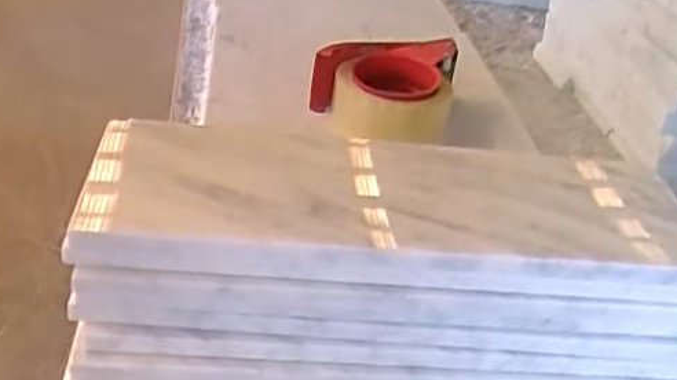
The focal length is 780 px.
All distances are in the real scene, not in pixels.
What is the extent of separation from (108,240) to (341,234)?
0.099 meters

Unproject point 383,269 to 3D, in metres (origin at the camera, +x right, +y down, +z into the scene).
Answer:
(0.020, 0.035, 0.341)

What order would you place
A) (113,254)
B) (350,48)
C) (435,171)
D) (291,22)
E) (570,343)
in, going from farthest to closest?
(291,22), (350,48), (435,171), (570,343), (113,254)

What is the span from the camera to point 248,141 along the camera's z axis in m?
0.403

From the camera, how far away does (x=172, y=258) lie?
1.090 feet

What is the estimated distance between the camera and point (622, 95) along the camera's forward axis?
741 millimetres

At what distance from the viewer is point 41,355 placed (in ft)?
4.614

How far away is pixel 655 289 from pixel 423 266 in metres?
0.112

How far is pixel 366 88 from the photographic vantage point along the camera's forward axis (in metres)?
0.658

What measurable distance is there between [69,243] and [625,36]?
0.580 meters

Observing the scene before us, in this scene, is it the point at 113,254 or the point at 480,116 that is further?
the point at 480,116

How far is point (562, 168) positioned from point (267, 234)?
0.172m

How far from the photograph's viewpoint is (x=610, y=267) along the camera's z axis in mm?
352

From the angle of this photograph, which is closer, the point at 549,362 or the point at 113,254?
the point at 113,254

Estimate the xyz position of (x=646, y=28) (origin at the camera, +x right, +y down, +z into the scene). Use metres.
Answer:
(0.273, -0.144, 0.689)

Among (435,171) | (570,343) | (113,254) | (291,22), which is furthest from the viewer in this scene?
(291,22)

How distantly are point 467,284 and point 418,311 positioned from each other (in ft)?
0.083

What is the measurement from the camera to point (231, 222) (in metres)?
0.338

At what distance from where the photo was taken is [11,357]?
1411 mm

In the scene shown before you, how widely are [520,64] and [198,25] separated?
36.9 centimetres

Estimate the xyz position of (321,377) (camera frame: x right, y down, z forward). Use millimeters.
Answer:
(-8, 86, 352)

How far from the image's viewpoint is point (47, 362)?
1.404 metres

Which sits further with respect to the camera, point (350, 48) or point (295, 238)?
point (350, 48)
